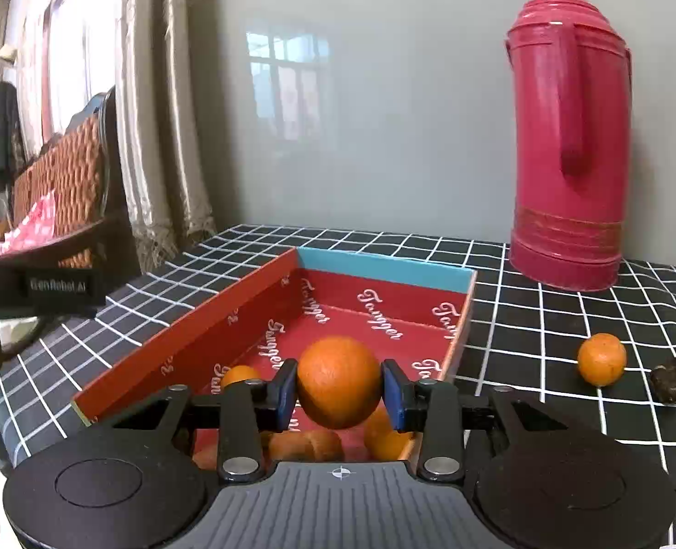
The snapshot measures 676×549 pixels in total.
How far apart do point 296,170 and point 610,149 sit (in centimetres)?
48.4

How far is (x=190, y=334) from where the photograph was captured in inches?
8.57

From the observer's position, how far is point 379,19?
1.361ft

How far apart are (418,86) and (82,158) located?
81.3 cm

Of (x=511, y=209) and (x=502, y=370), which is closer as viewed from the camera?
(x=502, y=370)

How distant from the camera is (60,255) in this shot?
1.706ft

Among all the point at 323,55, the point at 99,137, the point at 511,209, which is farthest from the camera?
the point at 99,137

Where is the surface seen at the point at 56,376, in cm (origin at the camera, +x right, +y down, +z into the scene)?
(-27.6, 9.6, 24.0)

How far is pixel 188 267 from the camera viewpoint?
0.47 m

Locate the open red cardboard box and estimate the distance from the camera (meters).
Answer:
[259,294], 0.278 meters

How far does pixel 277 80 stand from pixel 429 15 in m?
0.28

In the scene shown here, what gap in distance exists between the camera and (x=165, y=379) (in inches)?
7.78

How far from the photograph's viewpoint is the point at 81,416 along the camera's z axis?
136mm

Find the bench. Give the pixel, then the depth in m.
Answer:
[549,334], 0.249 m

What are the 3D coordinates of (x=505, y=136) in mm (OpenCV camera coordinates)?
(229, -192, 406)

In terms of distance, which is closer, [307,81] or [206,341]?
[206,341]

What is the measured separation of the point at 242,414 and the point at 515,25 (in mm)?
415

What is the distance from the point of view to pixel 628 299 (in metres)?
0.27

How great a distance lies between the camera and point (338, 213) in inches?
22.71
